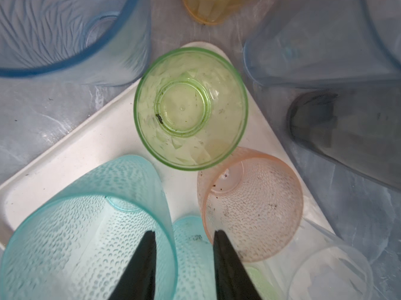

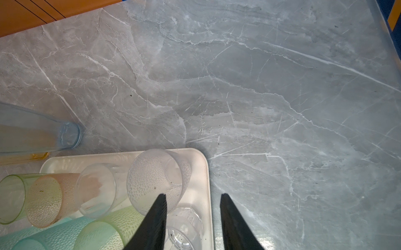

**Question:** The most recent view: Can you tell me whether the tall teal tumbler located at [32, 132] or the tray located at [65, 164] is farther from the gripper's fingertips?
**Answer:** tray

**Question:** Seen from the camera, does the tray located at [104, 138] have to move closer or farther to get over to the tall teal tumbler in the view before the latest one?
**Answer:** closer

